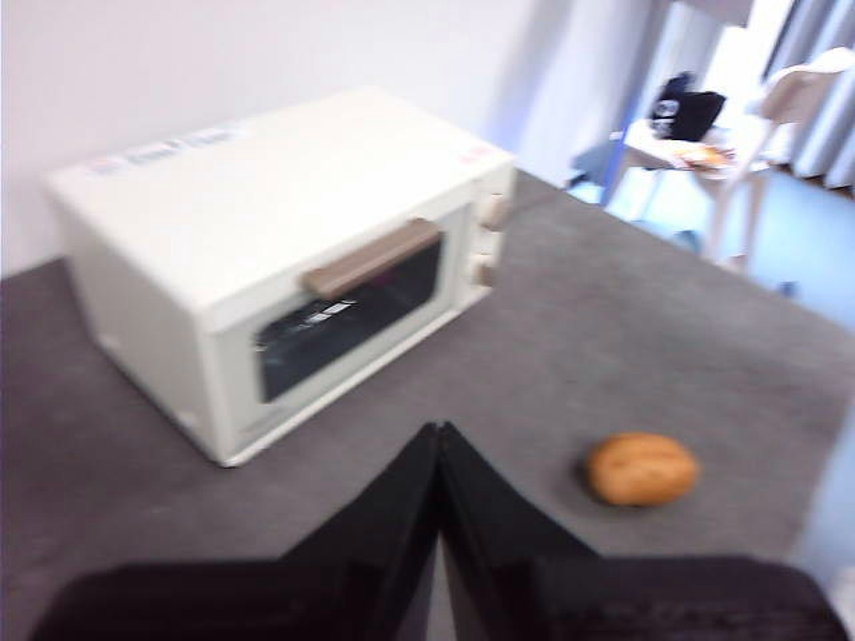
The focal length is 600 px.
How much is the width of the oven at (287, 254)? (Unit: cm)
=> I'd say 27.4 centimetres.
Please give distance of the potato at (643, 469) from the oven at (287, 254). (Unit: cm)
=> Around 34.4 centimetres, point to point.
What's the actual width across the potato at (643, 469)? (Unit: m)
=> Somewhere near 0.063 metres.
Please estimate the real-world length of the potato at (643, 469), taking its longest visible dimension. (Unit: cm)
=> 10.0 centimetres.
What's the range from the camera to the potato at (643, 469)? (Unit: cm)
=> Maybe 52.2 centimetres.
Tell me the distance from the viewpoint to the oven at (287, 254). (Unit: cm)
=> Close to 43.6 centimetres.
